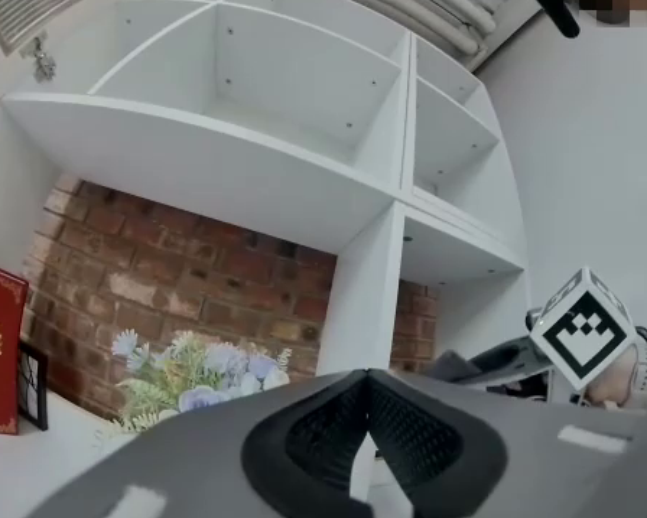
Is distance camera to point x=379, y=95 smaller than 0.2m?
no
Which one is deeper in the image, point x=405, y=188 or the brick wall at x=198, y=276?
The farther one is the brick wall at x=198, y=276.
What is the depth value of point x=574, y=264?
Estimated at 0.377m.
